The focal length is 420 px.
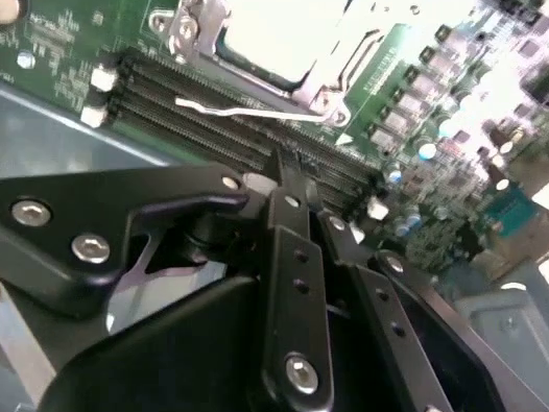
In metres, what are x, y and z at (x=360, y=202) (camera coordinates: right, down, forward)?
(0.046, -0.002, 0.223)

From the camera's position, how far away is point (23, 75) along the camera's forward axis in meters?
0.196

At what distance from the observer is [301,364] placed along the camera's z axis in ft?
0.213

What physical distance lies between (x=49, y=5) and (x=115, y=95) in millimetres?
47

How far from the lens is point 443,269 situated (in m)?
0.263

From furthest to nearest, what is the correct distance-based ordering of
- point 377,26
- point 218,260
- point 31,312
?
point 377,26, point 218,260, point 31,312

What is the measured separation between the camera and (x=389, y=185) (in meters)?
0.216

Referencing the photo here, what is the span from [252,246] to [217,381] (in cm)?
5.0

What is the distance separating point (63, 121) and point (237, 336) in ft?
0.573

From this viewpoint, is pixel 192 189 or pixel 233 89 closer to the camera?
pixel 192 189

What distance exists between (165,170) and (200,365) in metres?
0.053

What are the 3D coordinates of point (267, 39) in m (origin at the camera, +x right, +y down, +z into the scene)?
(-0.003, -0.071, 0.174)

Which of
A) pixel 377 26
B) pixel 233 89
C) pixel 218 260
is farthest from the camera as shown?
pixel 233 89

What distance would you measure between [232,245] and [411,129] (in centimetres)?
13.2

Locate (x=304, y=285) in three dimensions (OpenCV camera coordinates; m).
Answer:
(0.006, 0.016, 0.084)

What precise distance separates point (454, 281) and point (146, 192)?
216mm

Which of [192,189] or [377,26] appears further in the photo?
[377,26]

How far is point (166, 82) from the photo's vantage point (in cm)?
19.3

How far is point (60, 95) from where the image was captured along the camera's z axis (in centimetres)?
20.1

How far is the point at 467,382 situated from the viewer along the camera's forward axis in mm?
92

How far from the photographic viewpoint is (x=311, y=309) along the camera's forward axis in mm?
78

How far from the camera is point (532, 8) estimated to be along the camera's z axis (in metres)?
0.159

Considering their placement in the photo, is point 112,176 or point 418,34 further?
point 418,34
